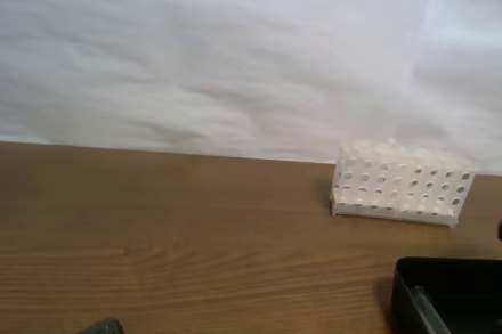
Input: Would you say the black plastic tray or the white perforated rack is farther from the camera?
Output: white perforated rack
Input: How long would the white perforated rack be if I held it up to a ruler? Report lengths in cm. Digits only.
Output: 18.5
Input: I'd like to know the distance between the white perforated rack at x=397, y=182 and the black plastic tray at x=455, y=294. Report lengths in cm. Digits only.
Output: 16.3
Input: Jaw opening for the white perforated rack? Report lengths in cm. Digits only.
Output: 9.6
